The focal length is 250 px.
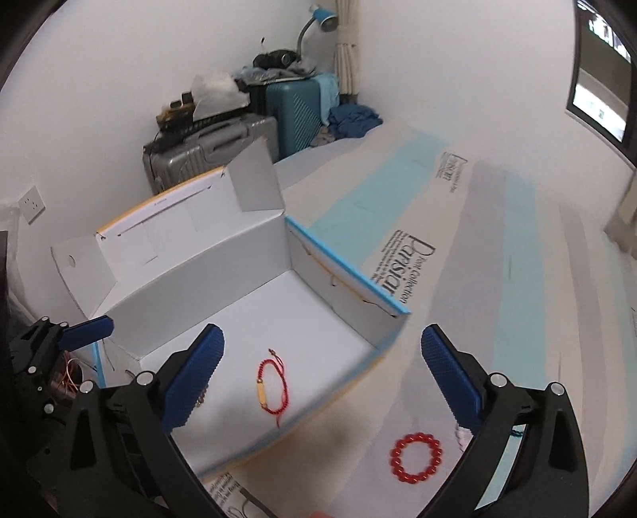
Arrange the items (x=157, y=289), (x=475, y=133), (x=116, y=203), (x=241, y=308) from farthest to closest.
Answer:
(x=475, y=133), (x=116, y=203), (x=241, y=308), (x=157, y=289)

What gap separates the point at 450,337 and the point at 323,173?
575 millimetres

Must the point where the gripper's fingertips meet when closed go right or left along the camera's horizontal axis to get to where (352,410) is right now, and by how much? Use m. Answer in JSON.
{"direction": "right", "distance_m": 0.036}

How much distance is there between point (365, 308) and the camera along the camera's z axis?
30.3cm

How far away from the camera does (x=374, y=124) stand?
0.956 m

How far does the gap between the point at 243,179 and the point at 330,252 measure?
26.6 centimetres

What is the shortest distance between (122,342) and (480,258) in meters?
0.727

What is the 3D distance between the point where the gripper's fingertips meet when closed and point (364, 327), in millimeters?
215

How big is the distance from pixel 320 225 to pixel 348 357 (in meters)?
0.309

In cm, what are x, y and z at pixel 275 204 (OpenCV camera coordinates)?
(-7.8, -8.7, 37.5)

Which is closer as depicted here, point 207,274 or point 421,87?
point 207,274

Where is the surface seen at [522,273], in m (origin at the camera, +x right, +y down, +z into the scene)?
(0.496, 0.034, 0.467)

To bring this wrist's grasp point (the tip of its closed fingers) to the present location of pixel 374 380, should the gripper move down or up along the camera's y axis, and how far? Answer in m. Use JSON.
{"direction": "down", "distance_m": 0.130}

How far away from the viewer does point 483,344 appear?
13.63 inches

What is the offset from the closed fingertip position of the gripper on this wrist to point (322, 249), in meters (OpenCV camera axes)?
(-0.004, -0.051, 0.186)

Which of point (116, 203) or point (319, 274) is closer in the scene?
point (319, 274)

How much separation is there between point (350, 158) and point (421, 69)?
0.573 meters

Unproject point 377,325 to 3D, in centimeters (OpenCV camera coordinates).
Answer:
(6.7, 8.3, 30.2)

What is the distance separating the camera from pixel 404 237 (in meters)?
0.536

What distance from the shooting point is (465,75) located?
26.60 inches

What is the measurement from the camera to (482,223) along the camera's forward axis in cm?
59.6

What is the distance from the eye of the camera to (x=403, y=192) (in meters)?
0.668

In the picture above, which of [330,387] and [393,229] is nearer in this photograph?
[330,387]

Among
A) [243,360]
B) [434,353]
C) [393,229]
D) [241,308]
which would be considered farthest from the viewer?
[393,229]

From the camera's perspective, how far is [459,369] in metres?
0.075

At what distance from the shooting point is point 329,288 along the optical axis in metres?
0.354

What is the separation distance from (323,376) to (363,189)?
0.518m
